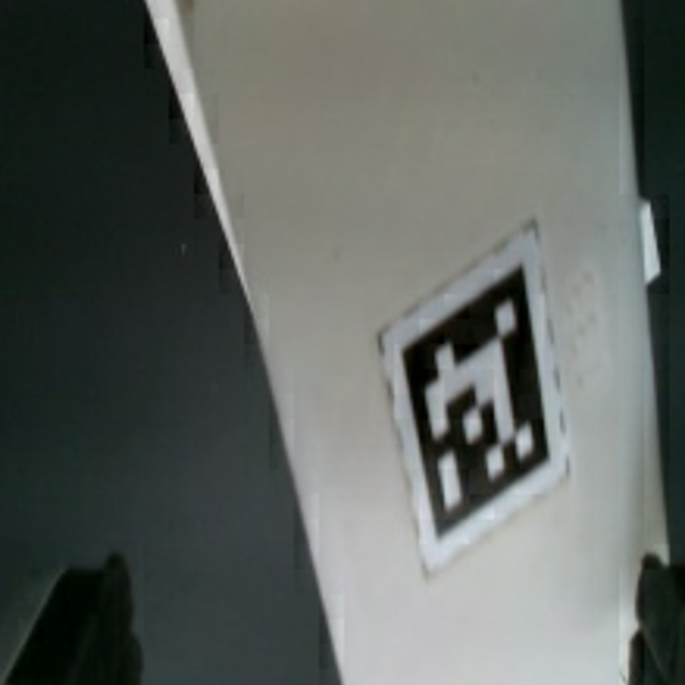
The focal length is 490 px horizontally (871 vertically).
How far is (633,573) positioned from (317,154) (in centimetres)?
7.2

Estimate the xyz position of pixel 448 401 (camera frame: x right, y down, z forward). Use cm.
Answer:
(1.7, 0.5, 8.0)

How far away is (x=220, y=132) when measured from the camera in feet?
0.226

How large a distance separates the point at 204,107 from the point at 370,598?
0.052m

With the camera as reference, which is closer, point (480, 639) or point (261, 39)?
point (261, 39)

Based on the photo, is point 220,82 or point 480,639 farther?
point 480,639

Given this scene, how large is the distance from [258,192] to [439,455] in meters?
0.038

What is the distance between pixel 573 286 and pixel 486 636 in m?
0.038

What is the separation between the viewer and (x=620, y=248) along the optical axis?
7.9cm

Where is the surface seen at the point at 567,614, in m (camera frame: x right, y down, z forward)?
(0.041, 0.028, 0.090)

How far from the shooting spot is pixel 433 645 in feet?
0.289

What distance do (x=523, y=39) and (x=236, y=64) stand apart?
0.041 metres

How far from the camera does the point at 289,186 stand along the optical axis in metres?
0.071

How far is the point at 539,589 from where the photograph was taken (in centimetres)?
8.8

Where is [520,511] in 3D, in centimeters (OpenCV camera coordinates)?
(3.1, 1.6, 8.5)

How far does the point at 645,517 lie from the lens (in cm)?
8.8

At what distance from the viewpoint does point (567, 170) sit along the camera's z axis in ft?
0.249

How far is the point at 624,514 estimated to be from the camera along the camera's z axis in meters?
0.088

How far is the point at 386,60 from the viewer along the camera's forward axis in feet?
0.229

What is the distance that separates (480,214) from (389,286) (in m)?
0.015
